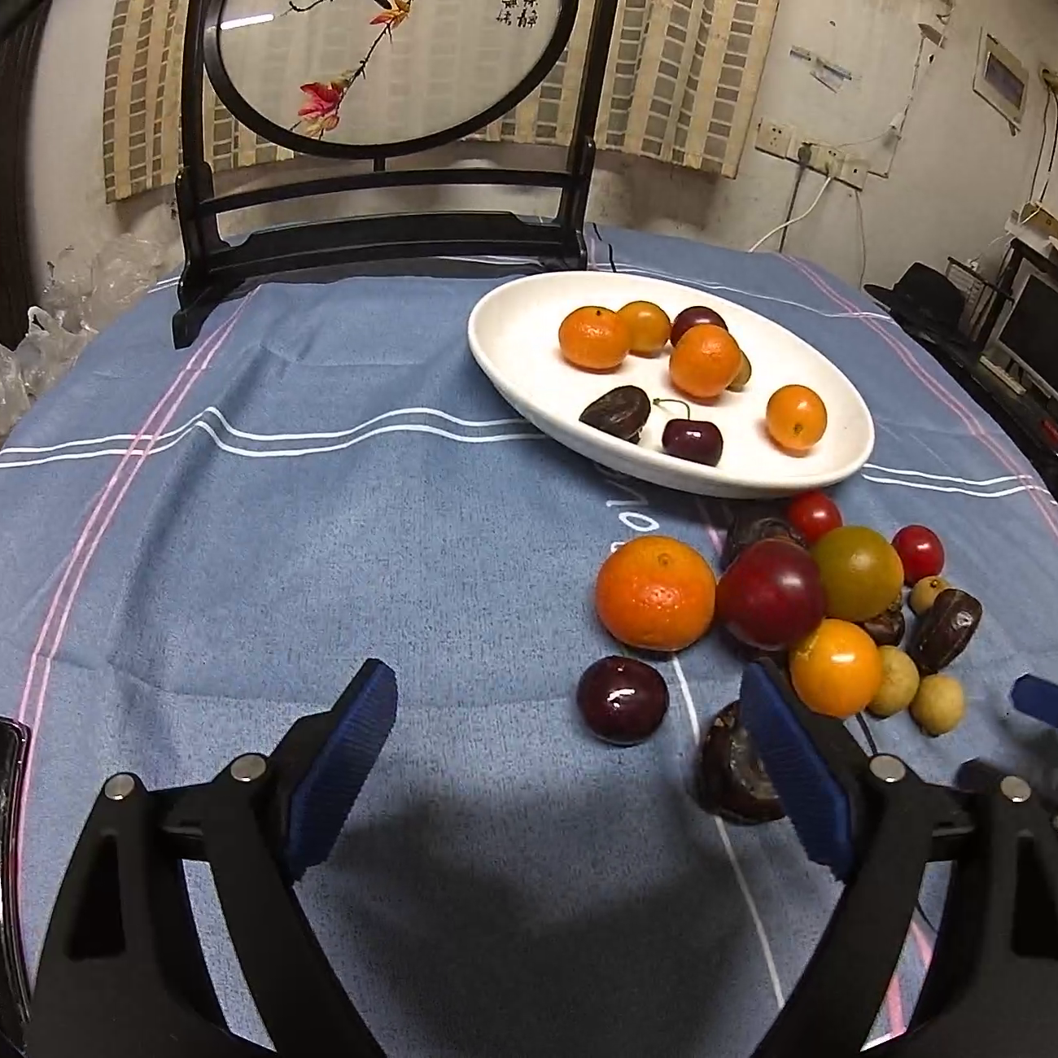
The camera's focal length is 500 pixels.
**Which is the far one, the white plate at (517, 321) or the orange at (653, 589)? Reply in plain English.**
Between the orange at (653, 589) and the white plate at (517, 321), the one that lies farther from the camera is the white plate.

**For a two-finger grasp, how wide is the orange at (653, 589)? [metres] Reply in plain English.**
The real-world width of the orange at (653, 589) is close to 0.041 m.

